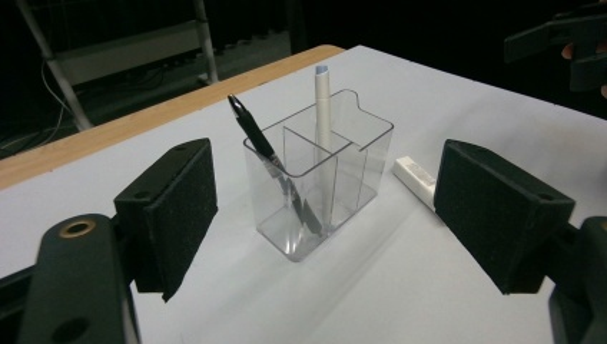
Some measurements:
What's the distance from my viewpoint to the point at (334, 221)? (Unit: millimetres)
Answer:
Around 282 millimetres.
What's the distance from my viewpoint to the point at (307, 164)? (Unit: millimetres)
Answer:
Around 259 millimetres.
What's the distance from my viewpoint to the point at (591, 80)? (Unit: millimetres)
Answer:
Around 233 millimetres.
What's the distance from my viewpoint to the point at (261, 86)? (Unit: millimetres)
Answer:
Around 527 millimetres.
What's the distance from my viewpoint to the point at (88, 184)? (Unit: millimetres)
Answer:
Around 346 millimetres.
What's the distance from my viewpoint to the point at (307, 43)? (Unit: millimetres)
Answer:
Around 1505 millimetres.
